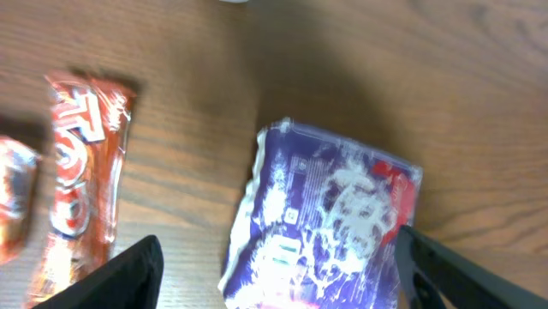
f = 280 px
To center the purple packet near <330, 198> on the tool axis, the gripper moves 0.038 m to the right and 0.032 m down.
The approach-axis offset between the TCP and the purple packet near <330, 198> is 0.083 m.
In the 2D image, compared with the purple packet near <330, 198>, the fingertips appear lower.
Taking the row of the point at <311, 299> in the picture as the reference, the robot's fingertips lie above it.
